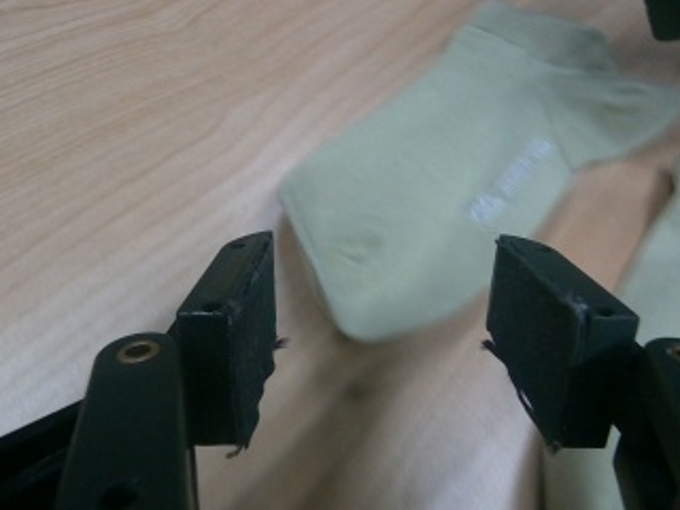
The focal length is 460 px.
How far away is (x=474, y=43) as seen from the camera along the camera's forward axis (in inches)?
8.32

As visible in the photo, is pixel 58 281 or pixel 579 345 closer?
pixel 579 345

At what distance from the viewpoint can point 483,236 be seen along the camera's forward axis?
161mm

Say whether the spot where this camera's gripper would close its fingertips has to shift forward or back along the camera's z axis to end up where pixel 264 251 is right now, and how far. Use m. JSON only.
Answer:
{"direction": "back", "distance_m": 0.021}

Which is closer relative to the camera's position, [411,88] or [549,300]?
[549,300]

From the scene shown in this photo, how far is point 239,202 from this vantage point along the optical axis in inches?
6.07

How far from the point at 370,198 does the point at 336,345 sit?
55 mm

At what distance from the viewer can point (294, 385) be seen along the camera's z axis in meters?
0.129

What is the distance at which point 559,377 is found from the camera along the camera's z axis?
0.075 m

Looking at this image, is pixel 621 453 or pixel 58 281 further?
pixel 58 281

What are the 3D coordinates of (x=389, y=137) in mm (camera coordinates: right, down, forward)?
(19, -45, 177)

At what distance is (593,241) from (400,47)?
11.4 cm

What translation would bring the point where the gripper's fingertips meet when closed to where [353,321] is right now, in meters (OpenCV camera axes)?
(-0.006, 0.013, 0.026)

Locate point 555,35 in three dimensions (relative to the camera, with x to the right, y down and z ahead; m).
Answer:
(0.105, -0.108, 0.224)

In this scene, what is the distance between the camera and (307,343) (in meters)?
0.135

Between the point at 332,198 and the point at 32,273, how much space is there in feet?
0.308

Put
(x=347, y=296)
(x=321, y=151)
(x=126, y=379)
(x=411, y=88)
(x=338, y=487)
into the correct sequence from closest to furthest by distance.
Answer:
(x=126, y=379), (x=338, y=487), (x=347, y=296), (x=321, y=151), (x=411, y=88)

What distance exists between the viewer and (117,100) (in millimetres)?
168

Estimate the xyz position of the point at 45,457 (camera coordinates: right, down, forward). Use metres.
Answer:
(-0.041, 0.028, 0.063)

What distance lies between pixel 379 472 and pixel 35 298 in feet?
0.352

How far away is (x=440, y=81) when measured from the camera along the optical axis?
19.6cm

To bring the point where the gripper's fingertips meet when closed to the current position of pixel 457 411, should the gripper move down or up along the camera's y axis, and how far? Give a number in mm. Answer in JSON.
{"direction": "down", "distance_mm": 37}

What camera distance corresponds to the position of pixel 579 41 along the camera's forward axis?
0.734 feet

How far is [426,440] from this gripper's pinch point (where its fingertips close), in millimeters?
47

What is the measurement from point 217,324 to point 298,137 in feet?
0.375

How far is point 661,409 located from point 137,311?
12.4 centimetres

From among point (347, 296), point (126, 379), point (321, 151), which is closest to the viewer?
point (126, 379)
